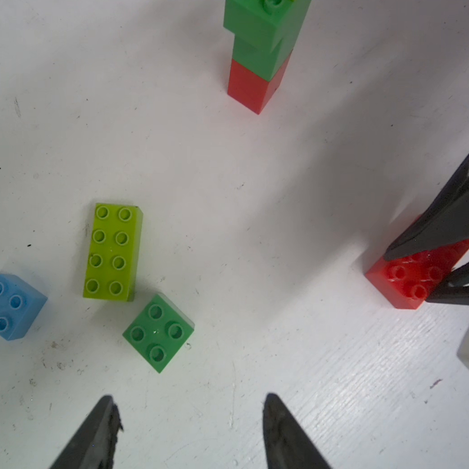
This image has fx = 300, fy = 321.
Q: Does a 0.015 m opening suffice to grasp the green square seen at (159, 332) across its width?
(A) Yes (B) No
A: B
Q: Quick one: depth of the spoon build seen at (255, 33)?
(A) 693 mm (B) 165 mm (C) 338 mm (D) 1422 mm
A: B
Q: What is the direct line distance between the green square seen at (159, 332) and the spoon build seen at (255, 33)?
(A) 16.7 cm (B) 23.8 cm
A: A
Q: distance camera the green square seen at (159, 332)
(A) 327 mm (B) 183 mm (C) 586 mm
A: B
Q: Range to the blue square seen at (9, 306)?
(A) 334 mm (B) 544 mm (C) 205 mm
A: C
